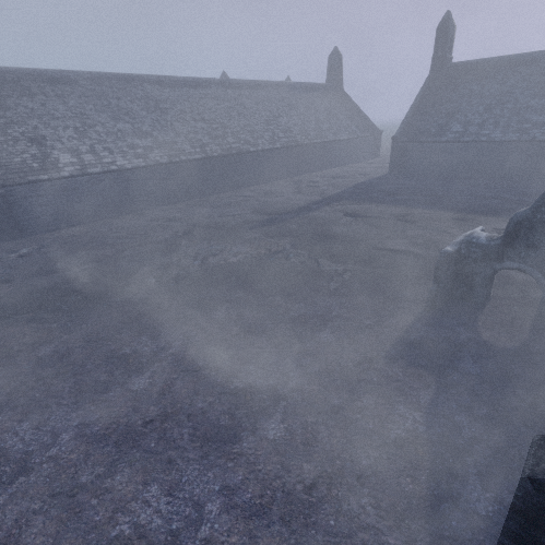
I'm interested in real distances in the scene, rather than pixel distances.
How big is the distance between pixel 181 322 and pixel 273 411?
4.46m

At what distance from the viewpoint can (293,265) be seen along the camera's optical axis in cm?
1383

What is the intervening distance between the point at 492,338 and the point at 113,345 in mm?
9774

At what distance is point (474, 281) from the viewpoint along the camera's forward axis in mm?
10276

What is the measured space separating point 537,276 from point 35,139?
83.4ft

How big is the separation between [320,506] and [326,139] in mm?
38899

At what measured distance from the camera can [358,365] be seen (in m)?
8.02

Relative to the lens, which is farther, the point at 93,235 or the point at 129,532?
the point at 93,235

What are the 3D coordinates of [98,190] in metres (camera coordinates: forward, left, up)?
(22.47, 11.15, 5.19)

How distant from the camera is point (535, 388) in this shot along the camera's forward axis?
714cm

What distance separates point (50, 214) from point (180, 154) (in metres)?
10.2

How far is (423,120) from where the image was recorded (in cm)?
3316

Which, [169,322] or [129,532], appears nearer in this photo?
[129,532]

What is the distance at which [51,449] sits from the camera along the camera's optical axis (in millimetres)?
6086

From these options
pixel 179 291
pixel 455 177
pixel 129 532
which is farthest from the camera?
pixel 455 177

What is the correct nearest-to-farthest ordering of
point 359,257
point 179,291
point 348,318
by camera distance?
point 348,318
point 179,291
point 359,257

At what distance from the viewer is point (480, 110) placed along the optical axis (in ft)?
100

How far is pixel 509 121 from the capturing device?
2877 cm

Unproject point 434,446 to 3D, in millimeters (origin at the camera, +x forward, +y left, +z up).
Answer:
(5920, -2780, -3001)

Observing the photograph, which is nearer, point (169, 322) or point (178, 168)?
point (169, 322)

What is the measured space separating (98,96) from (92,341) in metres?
23.0

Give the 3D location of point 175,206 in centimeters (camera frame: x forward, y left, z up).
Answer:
(2519, 699, 463)

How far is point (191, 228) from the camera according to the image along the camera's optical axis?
1959cm
